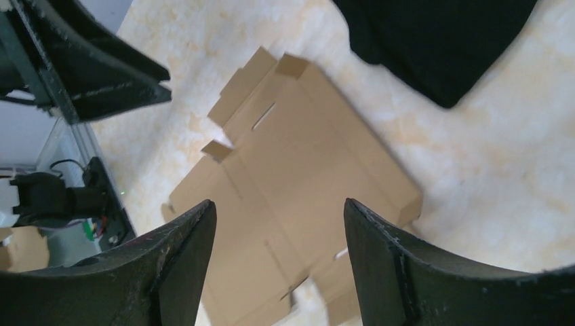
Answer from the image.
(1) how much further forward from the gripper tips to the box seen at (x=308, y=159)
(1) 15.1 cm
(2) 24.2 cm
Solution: 1
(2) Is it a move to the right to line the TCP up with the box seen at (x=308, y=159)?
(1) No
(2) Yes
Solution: 2
